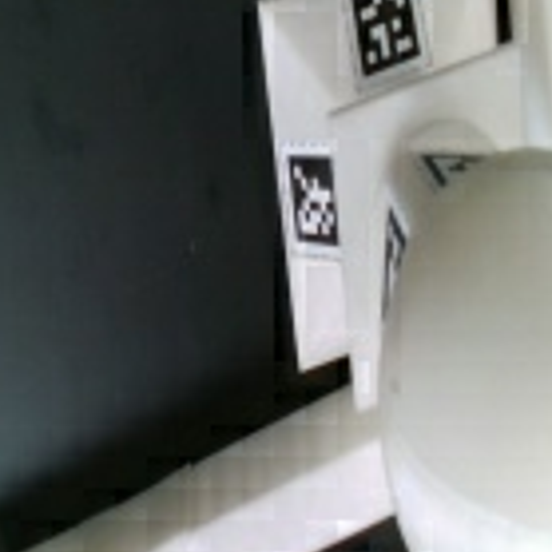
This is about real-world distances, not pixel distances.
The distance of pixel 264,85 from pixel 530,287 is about 141 mm.
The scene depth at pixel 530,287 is 118 mm.
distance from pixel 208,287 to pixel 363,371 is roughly 80 mm
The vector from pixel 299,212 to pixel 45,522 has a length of 137 mm.
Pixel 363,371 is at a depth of 202 mm.
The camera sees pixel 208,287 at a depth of 258 mm.
